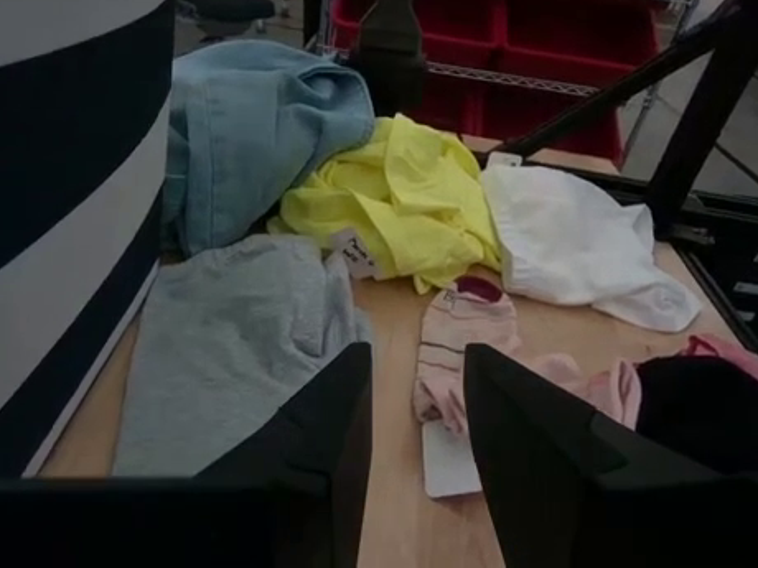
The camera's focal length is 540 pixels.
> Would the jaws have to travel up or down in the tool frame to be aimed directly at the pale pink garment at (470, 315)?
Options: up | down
down
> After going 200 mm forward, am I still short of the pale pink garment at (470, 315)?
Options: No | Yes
Yes
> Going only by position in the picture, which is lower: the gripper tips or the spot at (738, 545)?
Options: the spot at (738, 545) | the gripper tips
the spot at (738, 545)
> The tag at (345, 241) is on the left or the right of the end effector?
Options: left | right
left
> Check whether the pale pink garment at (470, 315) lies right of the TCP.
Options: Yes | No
Yes
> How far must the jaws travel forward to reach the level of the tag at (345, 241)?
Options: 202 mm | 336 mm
336 mm
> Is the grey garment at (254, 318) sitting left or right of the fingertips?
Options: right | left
left
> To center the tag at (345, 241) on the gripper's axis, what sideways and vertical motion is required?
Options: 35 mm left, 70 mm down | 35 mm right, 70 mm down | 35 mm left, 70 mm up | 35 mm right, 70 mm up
35 mm left, 70 mm down
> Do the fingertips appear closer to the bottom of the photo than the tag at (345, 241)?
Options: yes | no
yes
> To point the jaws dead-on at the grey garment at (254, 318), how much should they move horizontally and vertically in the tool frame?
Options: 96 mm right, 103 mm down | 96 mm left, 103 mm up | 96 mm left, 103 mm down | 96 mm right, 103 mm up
96 mm left, 103 mm down
